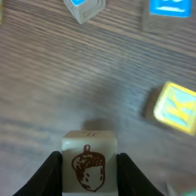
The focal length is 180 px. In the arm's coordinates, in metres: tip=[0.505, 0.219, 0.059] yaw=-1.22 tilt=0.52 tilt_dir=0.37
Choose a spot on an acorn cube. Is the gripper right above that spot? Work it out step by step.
Acorn cube: at (89, 162)
Where the gripper would land: (94, 162)
Gap right in the image ≈ -0.003 m
Gap up in the image ≈ 0.000 m
Image right, in the arm's axes = (cos(yaw), sin(yaw)) = (cos(-1.22), sin(-1.22)) = (0.344, -0.939)
Image up, in the arm's axes = (-sin(yaw), cos(yaw)) = (0.939, 0.344)
Move = gap right × image right + gap up × image up = -0.003 × (0.344, -0.939) + 0.000 × (0.939, 0.344) = (-0.001, 0.003) m
Goal = tip + move = (0.505, 0.219) + (-0.001, 0.003) = (0.504, 0.222) m
Distance to move = √((-0.001)² + 0.003²) = 0.003 m
Lined up (within 0.02 m)? 0.003 < 0.02, so yes
